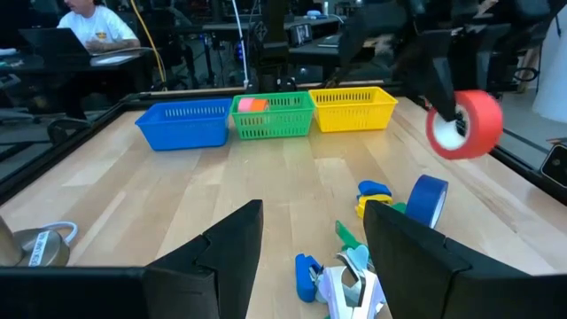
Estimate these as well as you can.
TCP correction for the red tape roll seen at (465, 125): 14.6cm right, then 0.1cm up.
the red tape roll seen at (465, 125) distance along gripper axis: 14.8cm.
